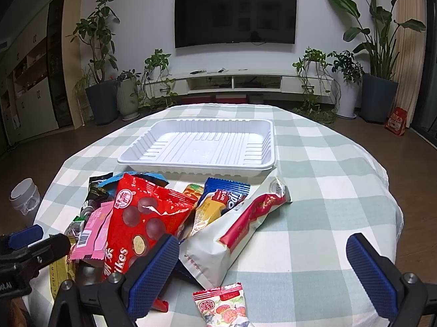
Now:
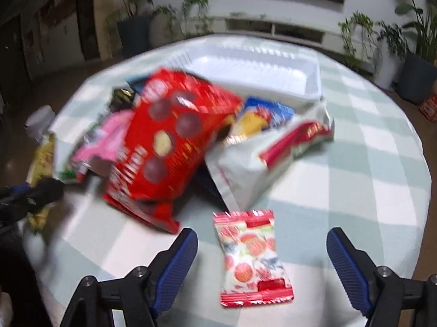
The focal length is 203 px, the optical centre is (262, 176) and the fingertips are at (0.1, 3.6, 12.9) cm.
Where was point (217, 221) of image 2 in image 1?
[196, 297]
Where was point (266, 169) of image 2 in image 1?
[228, 250]
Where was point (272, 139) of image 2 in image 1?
[230, 222]
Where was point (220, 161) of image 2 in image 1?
[187, 251]
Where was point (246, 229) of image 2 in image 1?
[220, 302]
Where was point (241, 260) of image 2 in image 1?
out of view
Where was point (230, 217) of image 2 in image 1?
[206, 293]
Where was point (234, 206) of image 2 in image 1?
[208, 284]
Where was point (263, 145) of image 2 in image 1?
[222, 230]
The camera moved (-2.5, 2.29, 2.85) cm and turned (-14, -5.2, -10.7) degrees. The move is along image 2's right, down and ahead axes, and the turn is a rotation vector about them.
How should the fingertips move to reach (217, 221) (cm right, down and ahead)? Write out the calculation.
In image 1: (196, 297)
Lens distortion: too large to triangulate
Depth ≈ 14.1 cm
Right of the camera = (x - centre x) · depth / focal length = (217 - 262) · 14.1 / 203 = -3.1 cm
Down from the camera = (y - centre y) · depth / focal length = (221 - 176) · 14.1 / 203 = 3.1 cm
From the fingertips = (right, down, depth) - fingertips = (-3.1, 3.1, 14.1) - (0.1, 3.6, 12.9) = (-3.2, -0.5, 1.2) cm
If I closed now, would that point be between the fingertips? maybe
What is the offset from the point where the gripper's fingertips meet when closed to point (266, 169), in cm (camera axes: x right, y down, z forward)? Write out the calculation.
In image 1: (228, 250)
Lens distortion: too large to triangulate
Depth ≈ 15.5 cm
Right of the camera = (x - centre x) · depth / focal length = (266 - 262) · 15.5 / 203 = 0.3 cm
Down from the camera = (y - centre y) · depth / focal length = (169 - 176) · 15.5 / 203 = -0.5 cm
From the fingertips = (right, down, depth) - fingertips = (0.3, -0.5, 15.5) - (0.1, 3.6, 12.9) = (0.2, -4.1, 2.6) cm
If I closed now, would that point be between the fingertips? no
